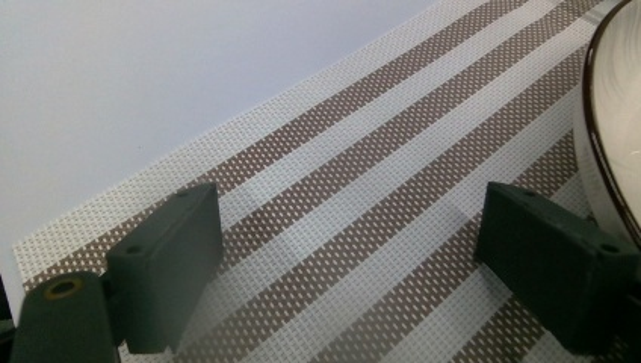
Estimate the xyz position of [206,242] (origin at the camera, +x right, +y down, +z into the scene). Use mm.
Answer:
(-28, 15, 80)

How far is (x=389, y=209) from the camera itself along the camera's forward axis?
10.7cm

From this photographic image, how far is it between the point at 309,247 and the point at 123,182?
2.70 inches

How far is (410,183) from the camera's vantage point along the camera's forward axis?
112 millimetres

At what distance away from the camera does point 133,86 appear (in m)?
0.135

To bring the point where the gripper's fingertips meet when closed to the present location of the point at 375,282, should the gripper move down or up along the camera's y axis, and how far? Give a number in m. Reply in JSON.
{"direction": "down", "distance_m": 0.023}

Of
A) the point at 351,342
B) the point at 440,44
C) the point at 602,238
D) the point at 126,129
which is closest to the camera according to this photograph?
the point at 602,238

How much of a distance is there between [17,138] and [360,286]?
0.449ft

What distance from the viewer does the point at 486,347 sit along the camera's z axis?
0.088 m

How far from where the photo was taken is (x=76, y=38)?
150mm

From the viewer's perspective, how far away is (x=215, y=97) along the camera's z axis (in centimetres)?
13.1

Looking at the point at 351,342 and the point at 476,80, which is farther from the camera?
the point at 476,80

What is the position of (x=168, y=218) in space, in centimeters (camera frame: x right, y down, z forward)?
(-3.2, 0.8, 7.0)

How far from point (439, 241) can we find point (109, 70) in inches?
5.85

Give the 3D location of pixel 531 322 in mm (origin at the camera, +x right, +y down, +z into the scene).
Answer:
(59, 39, 91)

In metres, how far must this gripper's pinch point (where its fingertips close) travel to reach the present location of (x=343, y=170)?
0.011

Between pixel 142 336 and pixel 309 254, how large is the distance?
0.164 ft

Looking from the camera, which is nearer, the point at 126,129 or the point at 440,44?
the point at 126,129

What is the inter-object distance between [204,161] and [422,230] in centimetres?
7.8

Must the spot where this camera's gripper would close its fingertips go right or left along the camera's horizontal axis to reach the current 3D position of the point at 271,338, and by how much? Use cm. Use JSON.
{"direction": "left", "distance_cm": 2.2}

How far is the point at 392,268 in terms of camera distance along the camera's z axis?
0.321ft

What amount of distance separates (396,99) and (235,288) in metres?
0.091

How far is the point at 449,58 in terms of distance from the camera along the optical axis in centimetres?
14.0

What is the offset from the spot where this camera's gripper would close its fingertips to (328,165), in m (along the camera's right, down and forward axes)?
(-0.006, -0.012, 0.003)

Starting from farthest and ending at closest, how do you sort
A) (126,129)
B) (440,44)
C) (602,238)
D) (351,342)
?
(440,44), (126,129), (351,342), (602,238)

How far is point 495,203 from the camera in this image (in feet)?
0.268

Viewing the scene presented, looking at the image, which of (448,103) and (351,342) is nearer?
(351,342)
